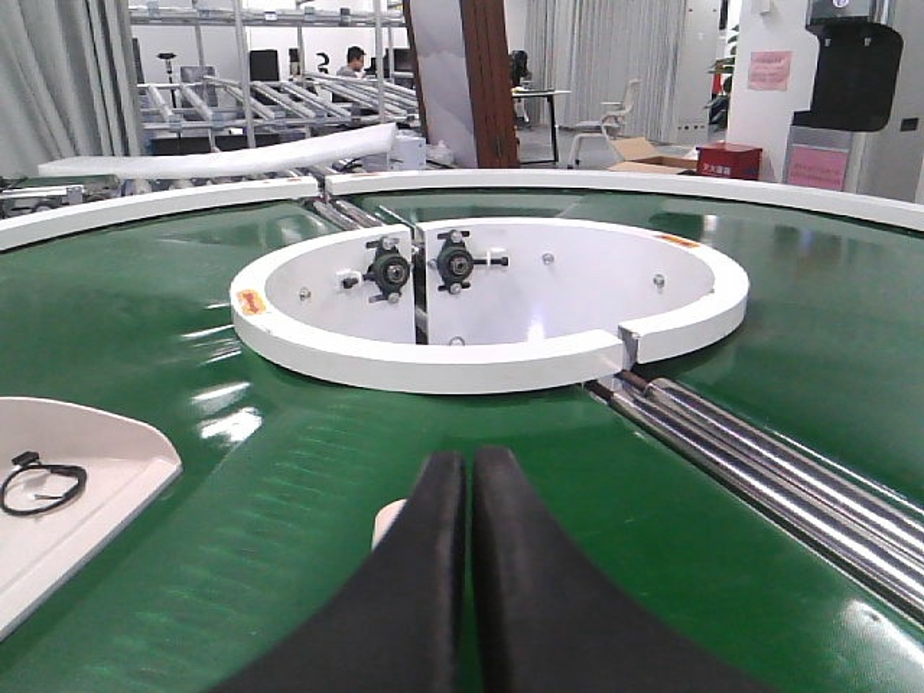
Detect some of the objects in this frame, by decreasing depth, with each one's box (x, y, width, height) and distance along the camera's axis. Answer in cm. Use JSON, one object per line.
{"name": "black valve", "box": [436, 231, 40, 62], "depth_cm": 115.2}
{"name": "black valve", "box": [362, 237, 48, 65], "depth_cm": 109.2}
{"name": "white tray", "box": [0, 397, 182, 244], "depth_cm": 55.1}
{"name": "black cable loop", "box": [0, 450, 88, 67], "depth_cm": 52.8}
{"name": "metal rail", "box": [585, 375, 339, 247], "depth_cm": 47.1}

